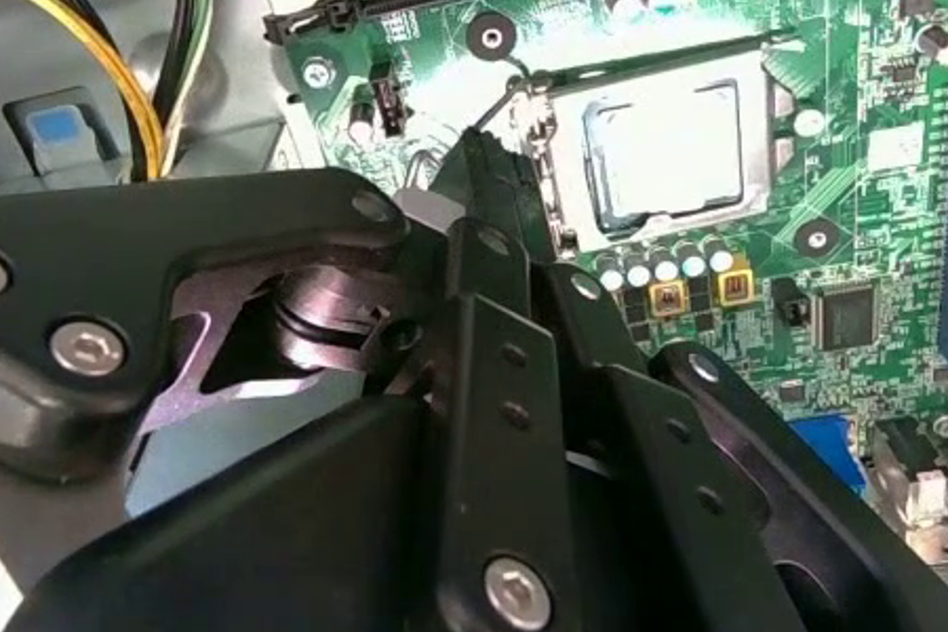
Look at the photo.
### the chip at (841, 312) how wide
(A) 0.7 inches
(B) 1.2 inches
(A) 0.7 inches

### i need the depth for the chip at (841, 312)
(A) 9.4 inches
(B) 5.9 inches
(A) 9.4 inches

